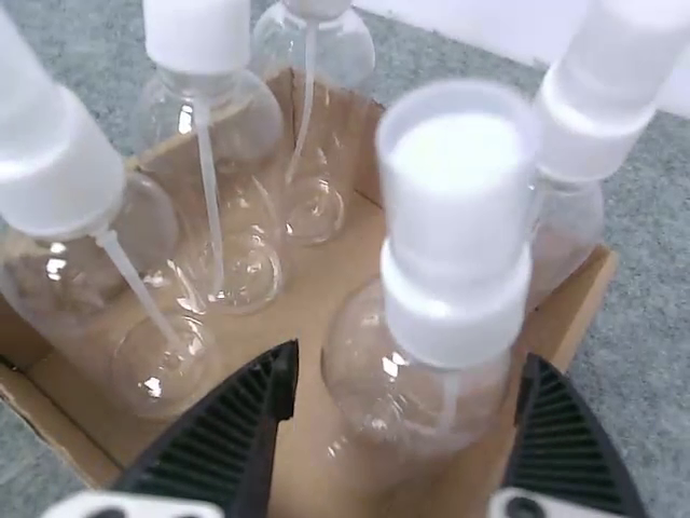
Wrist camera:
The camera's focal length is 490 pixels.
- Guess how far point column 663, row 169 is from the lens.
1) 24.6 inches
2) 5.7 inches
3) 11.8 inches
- 3
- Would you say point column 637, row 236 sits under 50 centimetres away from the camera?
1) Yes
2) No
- 1
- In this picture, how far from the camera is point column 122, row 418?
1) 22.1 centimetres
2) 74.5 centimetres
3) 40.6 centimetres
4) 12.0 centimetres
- 1
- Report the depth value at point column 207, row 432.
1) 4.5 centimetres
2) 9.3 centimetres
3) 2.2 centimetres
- 2
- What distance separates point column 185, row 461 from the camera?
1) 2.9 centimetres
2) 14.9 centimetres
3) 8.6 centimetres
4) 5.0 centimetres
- 3
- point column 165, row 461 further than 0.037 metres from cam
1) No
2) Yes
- 2
